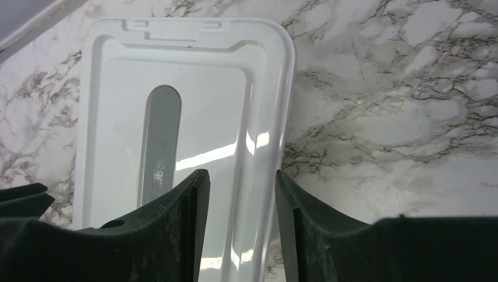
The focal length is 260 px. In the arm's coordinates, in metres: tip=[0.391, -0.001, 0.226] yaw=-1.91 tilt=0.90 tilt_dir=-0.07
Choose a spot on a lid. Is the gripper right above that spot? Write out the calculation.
Lid: pixel (194, 73)
Spot straight below the gripper: (266, 165)
Offset right in the picture: about -0.060 m
Offset up in the picture: about 0.075 m
Picture right, in the arm's axes = (cos(yaw), sin(yaw)) = (cos(-1.91), sin(-1.91)) = (-0.333, -0.943)
Picture up, in the arm's axes = (-sin(yaw), cos(yaw)) = (0.943, -0.333)
Move = offset right * picture right + offset up * picture up = -0.060 * (-0.333, -0.943) + 0.075 * (0.943, -0.333) = (0.091, 0.032) m
Target = tip + move = (0.391, -0.001) + (0.091, 0.032) = (0.482, 0.031) m
Length of the move = sqrt(0.091^2 + 0.032^2) = 0.096 m
Lined up (within 0.02 m)? 0.096 >= 0.02, so no
